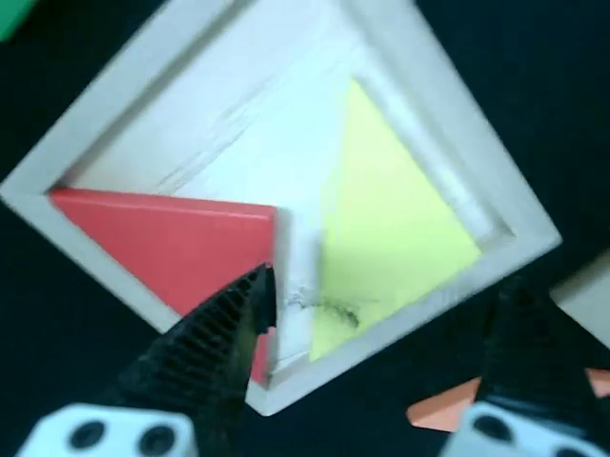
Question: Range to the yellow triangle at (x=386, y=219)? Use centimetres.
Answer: 14.3 cm

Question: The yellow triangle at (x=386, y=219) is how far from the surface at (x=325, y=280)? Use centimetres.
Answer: 3.1 cm

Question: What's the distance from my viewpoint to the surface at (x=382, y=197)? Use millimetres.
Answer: 139 mm

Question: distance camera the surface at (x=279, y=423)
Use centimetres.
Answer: 18.3 cm

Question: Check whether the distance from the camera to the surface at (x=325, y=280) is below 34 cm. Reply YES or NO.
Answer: YES

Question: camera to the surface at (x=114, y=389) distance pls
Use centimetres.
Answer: 8.4 cm

